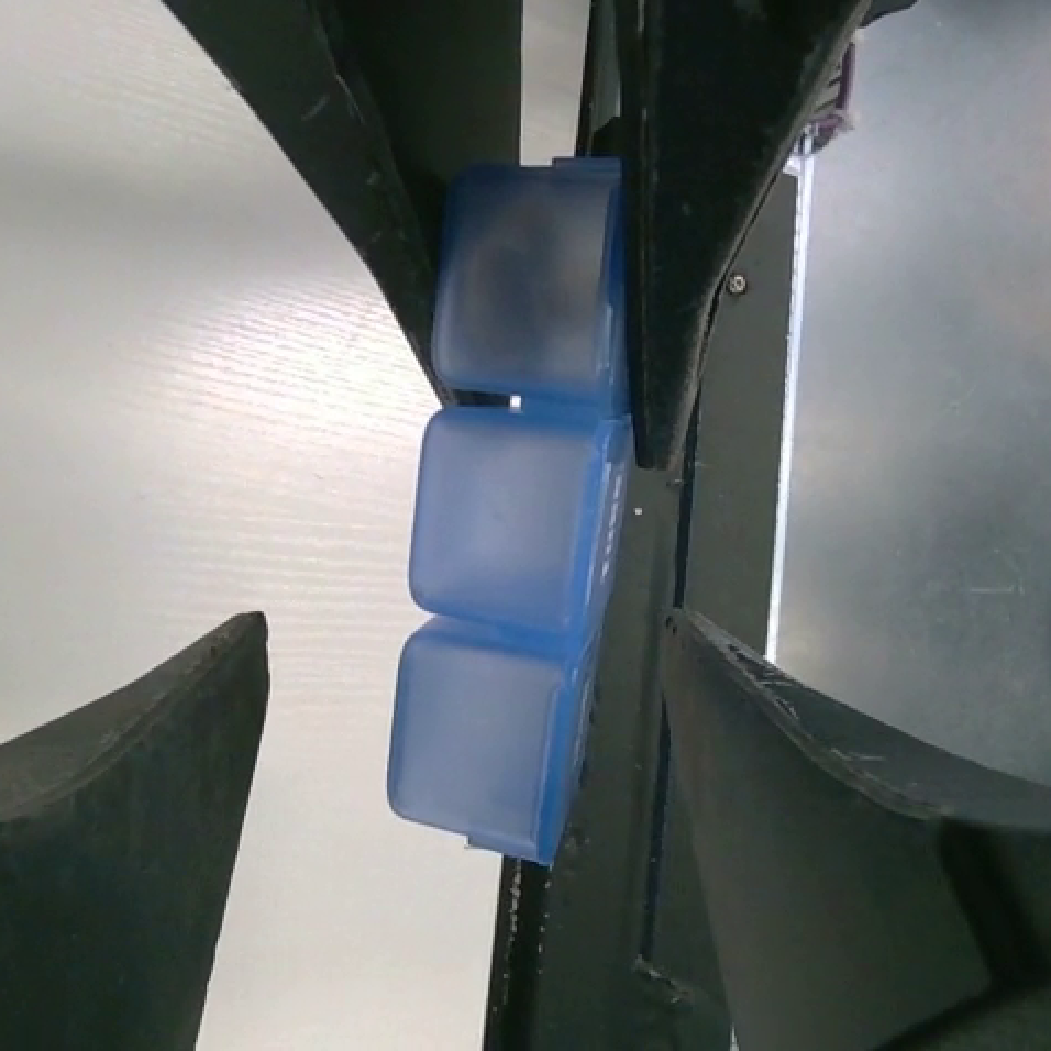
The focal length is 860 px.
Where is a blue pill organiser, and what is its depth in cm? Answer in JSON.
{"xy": [520, 502], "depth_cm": 10.3}
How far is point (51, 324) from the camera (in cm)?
29.2
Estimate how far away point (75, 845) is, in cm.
8.2
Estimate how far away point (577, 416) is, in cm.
10.2
